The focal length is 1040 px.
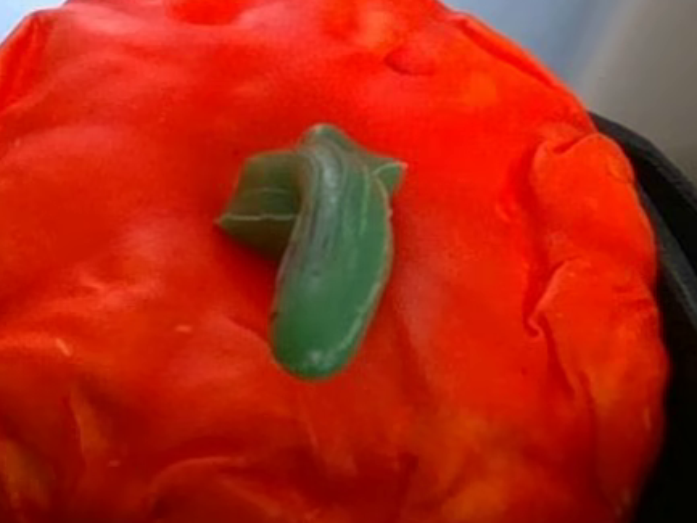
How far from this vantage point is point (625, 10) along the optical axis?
947mm

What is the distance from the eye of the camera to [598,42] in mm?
976

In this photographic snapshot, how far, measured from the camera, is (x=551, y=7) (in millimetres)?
776

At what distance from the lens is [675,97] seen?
3.670 ft
